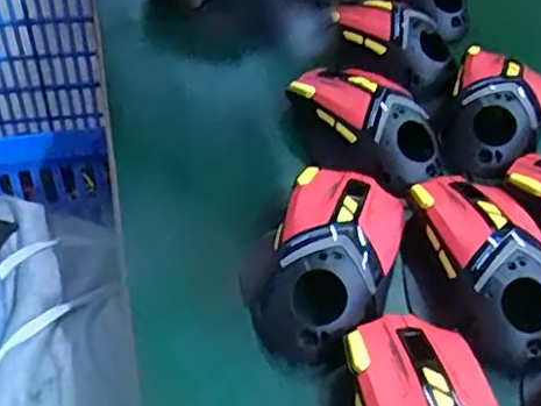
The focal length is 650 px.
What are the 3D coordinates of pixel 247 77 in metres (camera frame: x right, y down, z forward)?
(-0.016, -0.086, 0.444)

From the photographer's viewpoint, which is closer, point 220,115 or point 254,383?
point 254,383

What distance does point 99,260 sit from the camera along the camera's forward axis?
1.601ft

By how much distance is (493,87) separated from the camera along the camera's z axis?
1.390 ft

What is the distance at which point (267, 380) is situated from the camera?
30.9 centimetres

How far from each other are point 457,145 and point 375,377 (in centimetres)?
20.0

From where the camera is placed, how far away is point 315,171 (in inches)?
14.69

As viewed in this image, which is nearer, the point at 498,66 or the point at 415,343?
the point at 415,343

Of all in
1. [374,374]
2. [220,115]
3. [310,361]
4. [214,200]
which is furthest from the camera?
[220,115]

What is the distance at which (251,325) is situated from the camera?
329mm

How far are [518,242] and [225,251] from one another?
0.156 meters

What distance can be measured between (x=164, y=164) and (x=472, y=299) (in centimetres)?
20.7

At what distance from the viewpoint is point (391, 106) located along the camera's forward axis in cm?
40.1

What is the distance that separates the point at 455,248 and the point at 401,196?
60mm

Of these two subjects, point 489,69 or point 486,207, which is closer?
point 486,207

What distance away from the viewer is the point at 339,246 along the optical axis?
321 millimetres

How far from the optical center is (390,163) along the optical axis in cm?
38.9

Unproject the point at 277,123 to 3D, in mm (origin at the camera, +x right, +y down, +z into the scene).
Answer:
(5, -52, 429)

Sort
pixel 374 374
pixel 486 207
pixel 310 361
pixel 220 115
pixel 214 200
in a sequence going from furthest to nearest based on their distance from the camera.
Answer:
1. pixel 220 115
2. pixel 214 200
3. pixel 486 207
4. pixel 310 361
5. pixel 374 374

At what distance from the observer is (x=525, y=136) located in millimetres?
418

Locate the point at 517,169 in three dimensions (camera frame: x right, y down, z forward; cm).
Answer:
(14.9, -2.0, 39.1)

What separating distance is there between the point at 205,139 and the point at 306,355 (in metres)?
0.179

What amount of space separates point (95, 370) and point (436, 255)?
21.5cm
